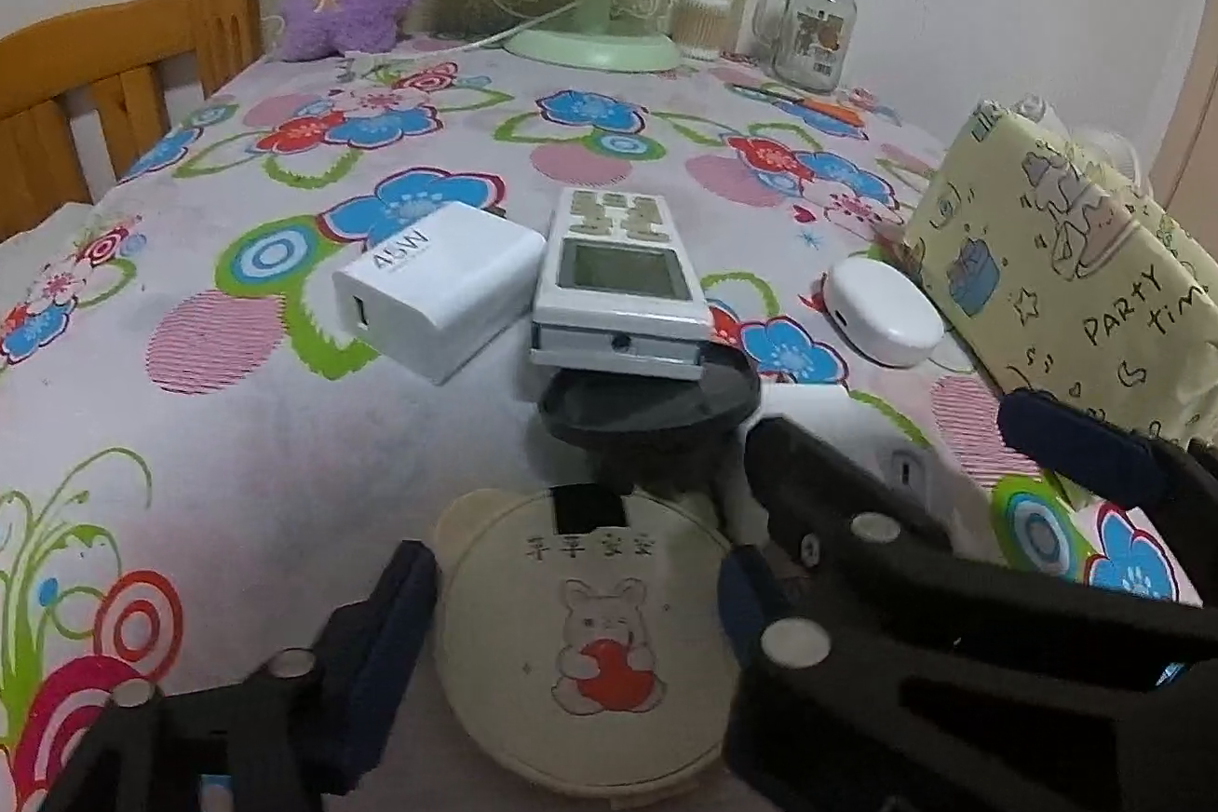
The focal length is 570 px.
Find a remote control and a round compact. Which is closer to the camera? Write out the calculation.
Remote control: at (620, 302), depth ≈ 14.1 cm
Round compact: at (584, 658), depth ≈ 11.2 cm
Compare the depths: 11.2 < 14.1
Answer: round compact
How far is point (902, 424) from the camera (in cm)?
17.7
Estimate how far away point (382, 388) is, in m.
0.166
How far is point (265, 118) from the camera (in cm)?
32.2
